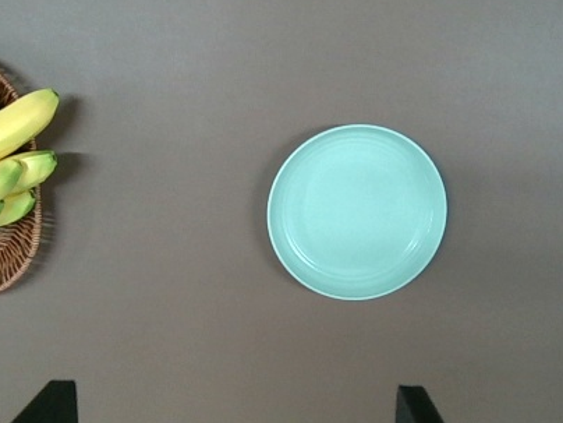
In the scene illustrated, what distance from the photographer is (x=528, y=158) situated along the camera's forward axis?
613 mm

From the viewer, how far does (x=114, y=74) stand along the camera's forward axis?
58.4 cm

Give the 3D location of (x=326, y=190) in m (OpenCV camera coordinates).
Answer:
(0.051, -0.024, 0.613)

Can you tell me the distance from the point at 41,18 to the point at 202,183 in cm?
24.6

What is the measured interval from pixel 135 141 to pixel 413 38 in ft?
1.063

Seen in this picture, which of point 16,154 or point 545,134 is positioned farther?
point 545,134

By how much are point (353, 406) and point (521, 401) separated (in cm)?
21.1

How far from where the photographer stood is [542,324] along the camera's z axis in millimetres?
656

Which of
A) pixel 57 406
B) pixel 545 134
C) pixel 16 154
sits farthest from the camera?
pixel 545 134

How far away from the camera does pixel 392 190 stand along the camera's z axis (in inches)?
24.12

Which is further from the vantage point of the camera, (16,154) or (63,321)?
(63,321)

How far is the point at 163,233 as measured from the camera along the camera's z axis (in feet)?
2.048

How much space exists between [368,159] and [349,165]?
0.022 m

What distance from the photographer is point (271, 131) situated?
1.974 ft

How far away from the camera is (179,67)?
584 millimetres

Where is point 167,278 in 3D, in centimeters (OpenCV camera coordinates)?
(-13.4, 7.9, 63.6)

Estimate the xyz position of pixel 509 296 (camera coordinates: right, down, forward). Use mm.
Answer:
(272, 101, 648)

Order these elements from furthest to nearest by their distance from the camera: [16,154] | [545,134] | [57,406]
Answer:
[545,134] → [16,154] → [57,406]

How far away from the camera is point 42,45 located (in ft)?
1.889

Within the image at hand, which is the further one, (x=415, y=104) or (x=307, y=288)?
(x=307, y=288)

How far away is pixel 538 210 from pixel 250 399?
413 mm

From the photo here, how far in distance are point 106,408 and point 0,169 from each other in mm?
329

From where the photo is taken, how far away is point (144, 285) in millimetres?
638
